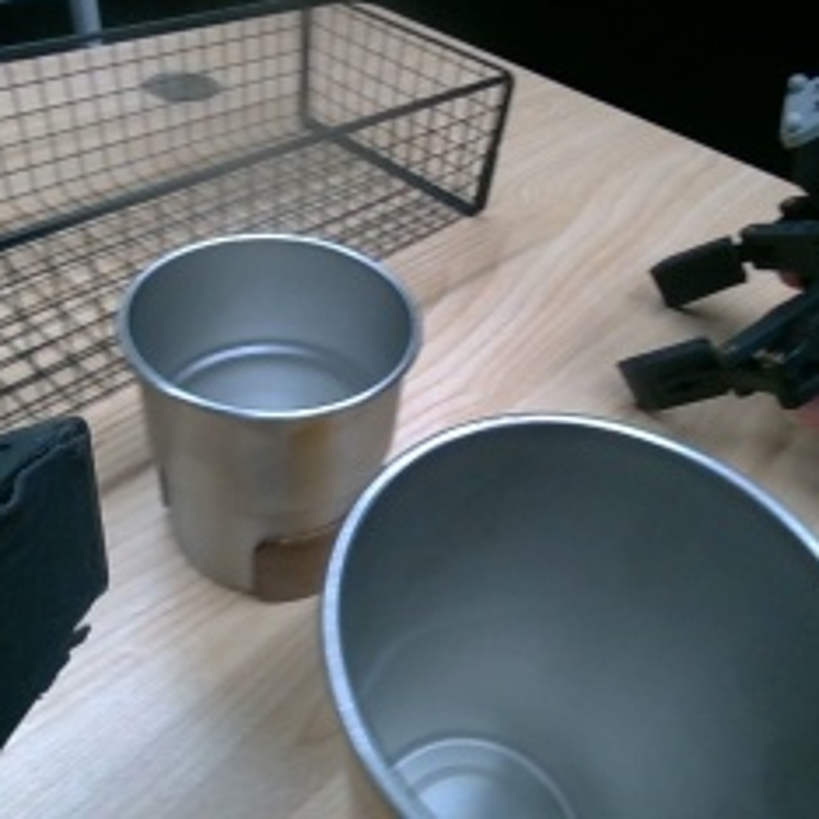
What's the span of the metal cup at 267,323 along its longest direction?
[1] 4 inches [2] 8 inches [3] 6 inches
1

6 inches of clearance, enough for the metal cup at 267,323?
[1] Yes [2] No
1

Depth to the metal cup at 267,323, please.
[1] 4 inches [2] 16 inches [3] 6 inches [4] 10 inches
4

